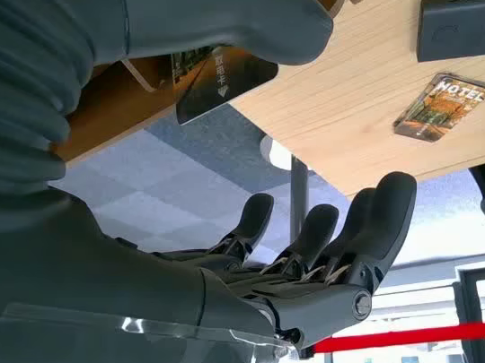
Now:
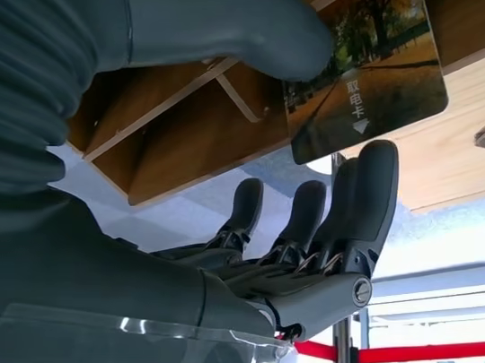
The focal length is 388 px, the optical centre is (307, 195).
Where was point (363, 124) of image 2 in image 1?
[224, 89]
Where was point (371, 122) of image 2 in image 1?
[229, 87]
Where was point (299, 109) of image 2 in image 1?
[182, 79]
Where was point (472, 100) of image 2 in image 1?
[385, 91]
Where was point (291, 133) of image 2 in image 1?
[176, 98]
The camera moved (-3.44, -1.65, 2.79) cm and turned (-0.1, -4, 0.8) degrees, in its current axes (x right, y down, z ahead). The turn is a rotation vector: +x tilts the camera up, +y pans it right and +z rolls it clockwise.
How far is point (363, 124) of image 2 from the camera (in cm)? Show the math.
Same point in image 1: (224, 89)
Lens distortion: small
Without the rotation = (224, 89) rotated by (0.1, 4, -0.8) degrees = (250, 91)
Parallax in x = 250 - 363 = -113 px
Pixels from centre = 250 - 307 = -57 px
Depth = (focal length * move right - pixels from centre * move ahead) / parallax = (388 * (-3.44) - (-57) * 2.79) / (-113) = (-1334.72 - (-159.03)) / (-113) = -1175.69 / (-113) = 10.4 cm
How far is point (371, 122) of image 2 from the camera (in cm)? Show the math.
Same point in image 1: (229, 87)
Lens distortion: small
Without the rotation = (229, 87) rotated by (0.1, 4, -0.8) degrees = (255, 88)
Parallax in x = 255 - 371 = -116 px
Pixels from centre = 255 - 307 = -52 px
Depth = (focal length * move right - pixels from centre * move ahead) / parallax = (388 * (-3.44) - (-52) * 2.79) / (-116) = (-1334.72 - (-145.08)) / (-116) = -1189.64 / (-116) = 10.3 cm
